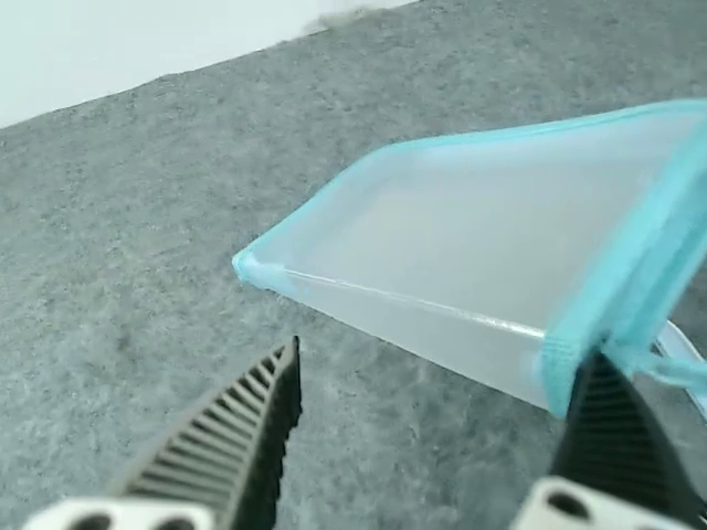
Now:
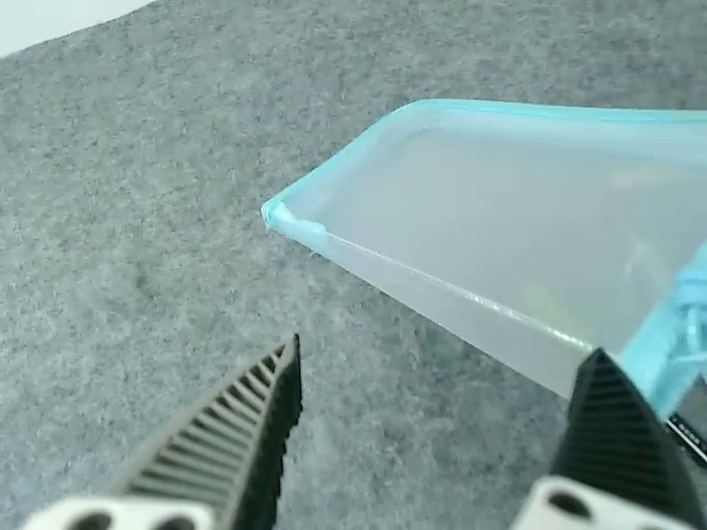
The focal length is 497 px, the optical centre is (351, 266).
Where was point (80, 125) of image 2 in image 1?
[79, 187]
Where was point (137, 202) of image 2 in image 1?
[128, 263]
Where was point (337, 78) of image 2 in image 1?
[335, 146]
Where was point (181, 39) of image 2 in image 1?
[187, 109]
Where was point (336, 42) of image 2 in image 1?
[334, 113]
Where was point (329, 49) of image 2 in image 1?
[327, 119]
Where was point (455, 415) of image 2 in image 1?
[460, 503]
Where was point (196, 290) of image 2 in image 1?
[181, 355]
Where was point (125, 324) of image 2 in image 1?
[103, 389]
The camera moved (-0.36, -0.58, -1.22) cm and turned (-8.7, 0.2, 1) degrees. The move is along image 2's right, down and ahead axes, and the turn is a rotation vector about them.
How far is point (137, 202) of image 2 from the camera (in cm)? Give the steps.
Same point in image 1: (128, 263)
Lens distortion: small
Without the rotation = (128, 263) rotated by (8.7, -0.2, -1) degrees = (123, 191)
Parallax in x = 123 - 137 = -14 px
Pixels from centre = 123 - 351 = -228 px
Depth = (focal length · move right - pixels from centre · move ahead) / parallax = (497 · (-0.36) - (-228) · (-1.22)) / (-14) = (-178.92 - 278.16) / (-14) = -457.08 / (-14) = 32.6 cm
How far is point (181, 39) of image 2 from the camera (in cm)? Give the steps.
Same point in image 1: (187, 109)
Lens distortion: small
Without the rotation = (187, 109) rotated by (8.7, -0.2, -1) degrees = (171, 24)
Parallax in y = 24 - 39 = -15 px
Pixels from centre = 24 - 266 = -242 px
Depth = (focal length · move down - pixels from centre · move ahead) / parallax = (497 · (-0.58) - (-242) · (-1.22)) / (-15) = (-288.26 - 295.24) / (-15) = -583.5 / (-15) = 38.9 cm
